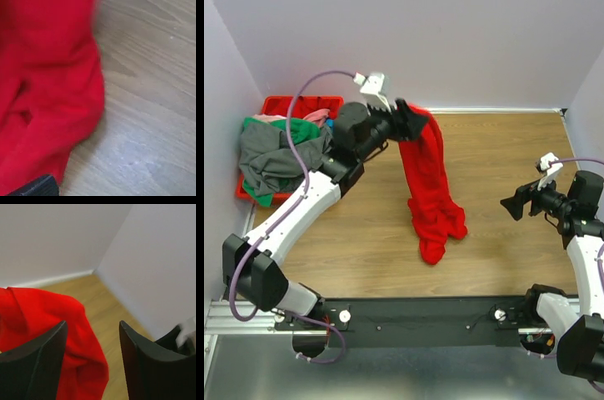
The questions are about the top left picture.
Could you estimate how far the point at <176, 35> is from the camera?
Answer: Somewhere near 36.0 cm.
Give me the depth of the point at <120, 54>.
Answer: Depth: 36.9 cm.
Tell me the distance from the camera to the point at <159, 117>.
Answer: 33.1 cm from the camera.
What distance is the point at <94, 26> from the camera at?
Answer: Approximately 39.0 cm.
